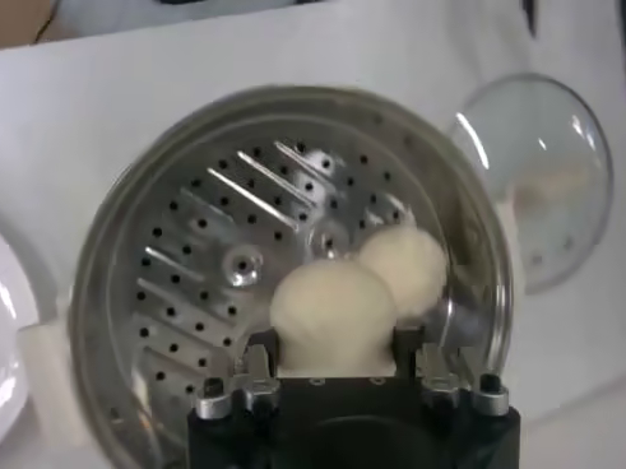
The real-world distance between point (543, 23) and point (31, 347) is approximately 68 centimeters.
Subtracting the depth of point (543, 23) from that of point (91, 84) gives -14 centimeters.
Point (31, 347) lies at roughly 25 centimeters from the camera.
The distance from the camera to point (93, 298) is 27 centimeters.
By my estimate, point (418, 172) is 35 centimeters from the camera.
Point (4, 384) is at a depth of 40 centimeters.
